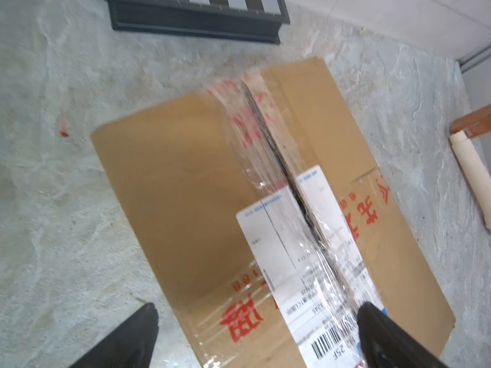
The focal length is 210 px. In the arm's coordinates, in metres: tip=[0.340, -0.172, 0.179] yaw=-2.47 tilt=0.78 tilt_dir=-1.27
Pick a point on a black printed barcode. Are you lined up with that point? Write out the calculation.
Black printed barcode: pixel (330, 339)
Spot straight below the gripper: (231, 296)
Gap right in the picture ≈ 0.073 m
Gap up in the picture ≈ -0.031 m
Picture right, in the arm's axes = (cos(yaw), sin(yaw)) = (cos(-2.47), sin(-2.47)) = (-0.783, -0.622)
Picture up, in the arm's axes = (-sin(yaw), cos(yaw)) = (0.622, -0.783)
Move = gap right · picture right + gap up · picture up = 0.073 · (-0.783, -0.622) + (-0.031) · (0.622, -0.783) = (-0.076, -0.021) m
Target = tip + move = (0.340, -0.172) + (-0.076, -0.021) = (0.264, -0.193) m
Length of the move = √((-0.076)² + (-0.021)²) = 0.079 m
Lined up (within 0.02 m)? 0.079 ≥ 0.02, so no
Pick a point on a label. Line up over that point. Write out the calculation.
Label: pixel (272, 222)
Spot straight below the gripper: (231, 296)
Gap right in the picture ≈ 0.026 m
Gap up in the picture ≈ 0.044 m
Picture right, in the arm's axes = (cos(yaw), sin(yaw)) = (cos(-2.47), sin(-2.47)) = (-0.783, -0.622)
Picture up, in the arm's axes = (-sin(yaw), cos(yaw)) = (0.622, -0.783)
Move = gap right · picture right + gap up · picture up = 0.026 · (-0.783, -0.622) + 0.044 · (0.622, -0.783) = (0.007, -0.051) m
Target = tip + move = (0.340, -0.172) + (0.007, -0.051) = (0.347, -0.223) m
Length of the move = √(0.007² + (-0.051)²) = 0.051 m
Lined up already (within 0.02 m)? 0.051 ≥ 0.02, so no
